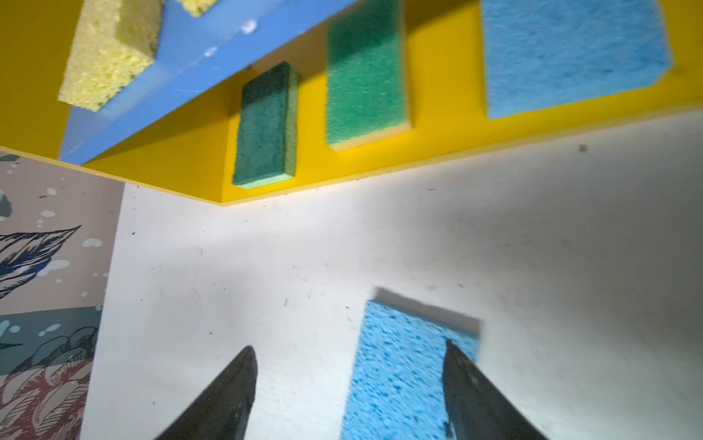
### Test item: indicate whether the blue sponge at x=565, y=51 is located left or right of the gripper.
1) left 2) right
2

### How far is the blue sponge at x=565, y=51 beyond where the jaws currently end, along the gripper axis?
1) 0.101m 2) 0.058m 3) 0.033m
1

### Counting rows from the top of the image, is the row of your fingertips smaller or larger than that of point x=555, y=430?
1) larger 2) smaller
2

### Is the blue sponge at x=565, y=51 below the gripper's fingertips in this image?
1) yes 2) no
2

